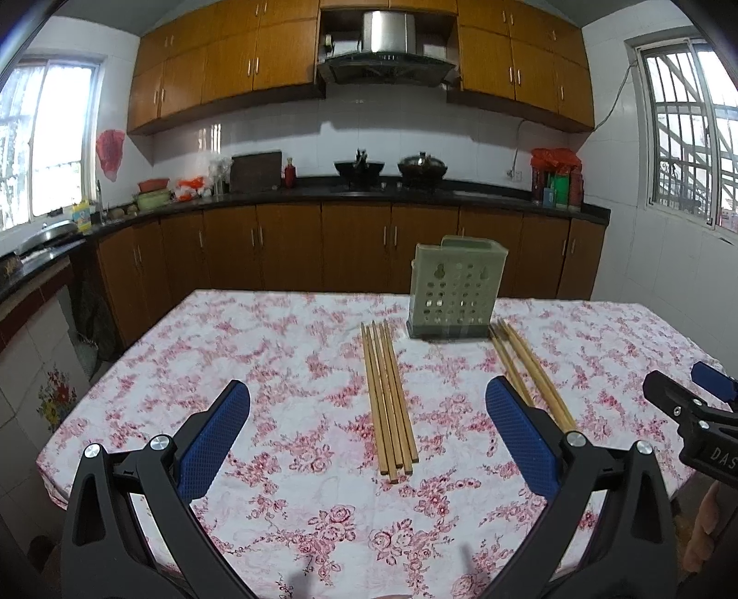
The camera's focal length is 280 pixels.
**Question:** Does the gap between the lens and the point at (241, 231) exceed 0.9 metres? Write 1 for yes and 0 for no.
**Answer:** 1

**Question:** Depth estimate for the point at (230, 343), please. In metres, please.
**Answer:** 0.395

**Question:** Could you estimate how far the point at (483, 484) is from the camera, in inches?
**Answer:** 7.9

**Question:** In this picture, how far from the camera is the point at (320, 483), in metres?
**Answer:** 0.206

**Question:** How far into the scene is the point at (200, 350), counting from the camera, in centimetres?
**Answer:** 37.2

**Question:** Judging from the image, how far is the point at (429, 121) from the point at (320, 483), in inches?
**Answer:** 86.8

